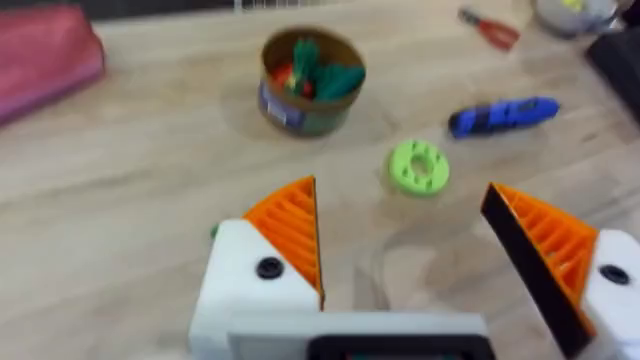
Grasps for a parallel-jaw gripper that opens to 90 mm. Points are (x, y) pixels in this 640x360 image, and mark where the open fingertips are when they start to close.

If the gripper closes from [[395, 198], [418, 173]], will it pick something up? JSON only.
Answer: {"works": true}

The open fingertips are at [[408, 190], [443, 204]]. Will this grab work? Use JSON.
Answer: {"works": false, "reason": "finger_hits_object"}

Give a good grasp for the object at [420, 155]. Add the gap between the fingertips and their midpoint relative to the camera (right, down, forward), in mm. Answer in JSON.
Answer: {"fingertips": [[375, 162], [420, 172]], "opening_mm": 71, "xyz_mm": [120, -24, 539]}

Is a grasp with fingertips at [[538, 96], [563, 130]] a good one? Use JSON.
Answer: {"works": false, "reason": "slips"}

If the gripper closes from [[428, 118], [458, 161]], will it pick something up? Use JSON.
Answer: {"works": false, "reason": "misses"}

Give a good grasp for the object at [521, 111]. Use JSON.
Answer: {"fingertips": [[490, 100], [517, 142]]}

